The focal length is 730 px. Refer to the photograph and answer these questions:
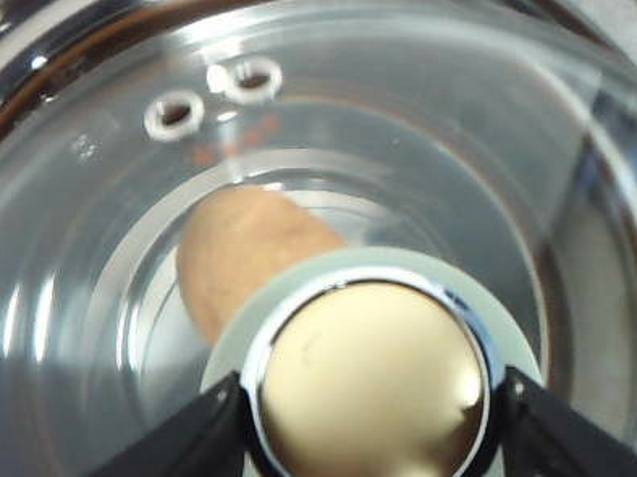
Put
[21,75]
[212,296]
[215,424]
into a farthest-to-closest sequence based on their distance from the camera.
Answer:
[21,75], [212,296], [215,424]

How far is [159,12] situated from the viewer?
7.92 inches

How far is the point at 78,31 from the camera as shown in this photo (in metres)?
0.201

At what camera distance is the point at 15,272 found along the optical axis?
7.83 inches

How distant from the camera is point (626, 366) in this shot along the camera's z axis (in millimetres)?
196

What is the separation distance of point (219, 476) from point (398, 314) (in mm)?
37

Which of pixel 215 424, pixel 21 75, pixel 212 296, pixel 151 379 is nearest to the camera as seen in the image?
pixel 215 424

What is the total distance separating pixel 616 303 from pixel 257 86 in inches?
4.56

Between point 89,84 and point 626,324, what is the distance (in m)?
0.158

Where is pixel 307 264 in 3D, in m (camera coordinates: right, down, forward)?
(-0.002, 0.005, 0.130)

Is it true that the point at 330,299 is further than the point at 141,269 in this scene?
No

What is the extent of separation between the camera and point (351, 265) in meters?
0.128

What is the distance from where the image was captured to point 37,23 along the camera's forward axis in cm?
20.0

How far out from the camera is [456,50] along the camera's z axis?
0.643ft

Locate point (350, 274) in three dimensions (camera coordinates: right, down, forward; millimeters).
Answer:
(5, 6, 123)

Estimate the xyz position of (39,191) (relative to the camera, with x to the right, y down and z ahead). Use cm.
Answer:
(-7.2, -1.2, 19.7)

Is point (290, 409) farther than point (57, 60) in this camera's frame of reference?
No

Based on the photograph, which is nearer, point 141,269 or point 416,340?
point 416,340

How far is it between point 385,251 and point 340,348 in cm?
2.1

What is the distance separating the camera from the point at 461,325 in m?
0.118

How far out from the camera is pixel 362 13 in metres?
0.195
